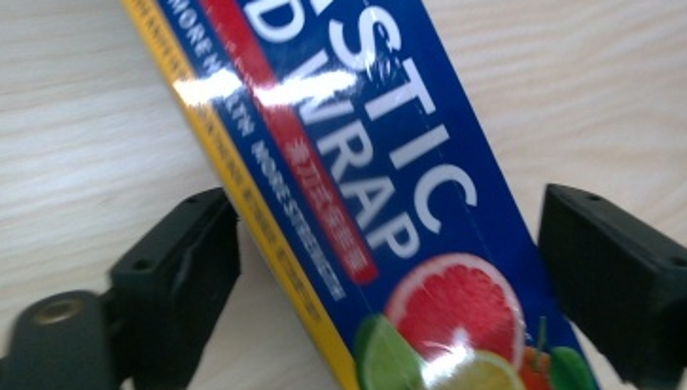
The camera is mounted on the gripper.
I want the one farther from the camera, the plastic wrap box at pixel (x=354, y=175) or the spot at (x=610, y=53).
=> The spot at (x=610, y=53)
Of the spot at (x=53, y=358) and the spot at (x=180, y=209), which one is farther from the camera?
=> The spot at (x=180, y=209)
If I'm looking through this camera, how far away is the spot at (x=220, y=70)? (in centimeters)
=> About 7.5 centimeters
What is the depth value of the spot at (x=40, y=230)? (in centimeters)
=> About 10.6 centimeters
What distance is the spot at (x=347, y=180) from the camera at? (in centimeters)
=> About 8.1 centimeters
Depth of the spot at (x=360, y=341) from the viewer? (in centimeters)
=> About 8.2 centimeters
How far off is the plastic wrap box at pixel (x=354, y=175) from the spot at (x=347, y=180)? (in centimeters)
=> About 0.2 centimeters
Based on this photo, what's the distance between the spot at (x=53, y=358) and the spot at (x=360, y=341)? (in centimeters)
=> About 5.1 centimeters
